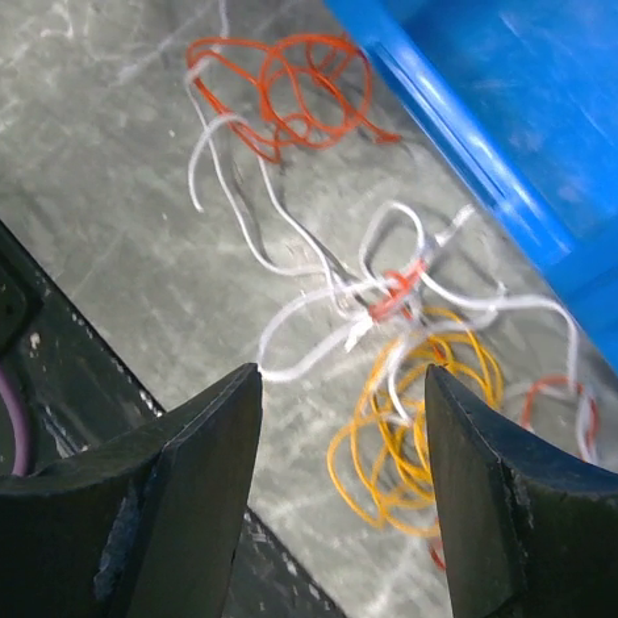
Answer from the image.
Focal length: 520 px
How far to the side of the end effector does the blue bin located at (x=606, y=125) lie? Right by 4.1 in.
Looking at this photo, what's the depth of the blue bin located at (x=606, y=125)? 8.2 in.
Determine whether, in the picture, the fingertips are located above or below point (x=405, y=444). Above.
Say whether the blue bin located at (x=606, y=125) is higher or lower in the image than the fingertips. Higher.
